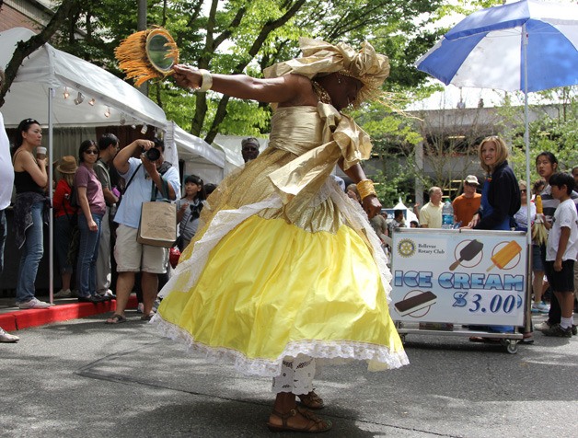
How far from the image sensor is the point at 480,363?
240 inches

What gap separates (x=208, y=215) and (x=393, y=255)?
2.85 meters

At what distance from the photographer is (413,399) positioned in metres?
4.61

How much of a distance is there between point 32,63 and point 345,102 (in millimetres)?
4708

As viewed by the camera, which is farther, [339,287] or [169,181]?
[169,181]

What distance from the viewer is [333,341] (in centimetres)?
342

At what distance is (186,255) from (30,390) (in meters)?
1.26

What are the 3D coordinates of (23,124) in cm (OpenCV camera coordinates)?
(-247, -88, 717)

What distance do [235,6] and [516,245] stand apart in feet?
39.4

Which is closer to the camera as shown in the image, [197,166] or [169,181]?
[169,181]

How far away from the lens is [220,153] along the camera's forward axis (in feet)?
51.6

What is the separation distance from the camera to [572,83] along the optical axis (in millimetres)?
8289

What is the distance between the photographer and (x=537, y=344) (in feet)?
24.1

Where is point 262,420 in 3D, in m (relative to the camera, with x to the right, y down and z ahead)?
(-0.13, 1.04, 3.96)

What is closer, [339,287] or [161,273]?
[339,287]

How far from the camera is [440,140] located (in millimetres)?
41469

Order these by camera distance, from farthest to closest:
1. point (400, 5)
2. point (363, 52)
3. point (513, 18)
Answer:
point (400, 5), point (513, 18), point (363, 52)

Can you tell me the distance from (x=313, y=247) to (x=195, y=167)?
40.2 feet

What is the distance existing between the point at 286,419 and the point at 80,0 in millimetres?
13418

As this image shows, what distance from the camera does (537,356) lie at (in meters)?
6.59

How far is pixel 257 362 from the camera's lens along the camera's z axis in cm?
342

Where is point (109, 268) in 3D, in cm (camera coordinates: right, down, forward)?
(-216, 60, 933)

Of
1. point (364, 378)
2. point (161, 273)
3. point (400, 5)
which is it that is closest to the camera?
point (364, 378)
